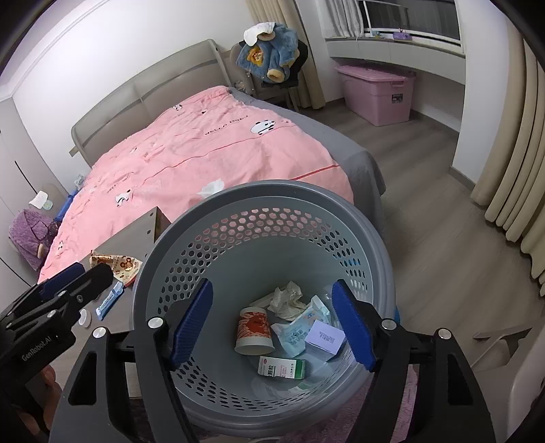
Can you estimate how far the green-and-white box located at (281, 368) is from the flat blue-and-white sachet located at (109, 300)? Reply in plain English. About 11.9 in.
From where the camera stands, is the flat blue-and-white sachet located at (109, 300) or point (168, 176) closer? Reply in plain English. The nearer one is the flat blue-and-white sachet located at (109, 300).
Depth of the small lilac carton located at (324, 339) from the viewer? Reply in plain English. I'd say 8.6 in.
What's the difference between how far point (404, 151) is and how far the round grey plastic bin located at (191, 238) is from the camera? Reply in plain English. Point (404, 151) sits 36.0 in further back.
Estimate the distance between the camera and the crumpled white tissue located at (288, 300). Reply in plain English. It's roughly 14.5 in from the lens.
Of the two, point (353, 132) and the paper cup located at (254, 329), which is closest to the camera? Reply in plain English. The paper cup located at (254, 329) is closer to the camera.
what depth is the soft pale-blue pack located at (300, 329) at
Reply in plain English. Close to 13.2 in.
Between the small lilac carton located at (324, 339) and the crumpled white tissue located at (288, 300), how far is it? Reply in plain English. About 6.0 in apart.
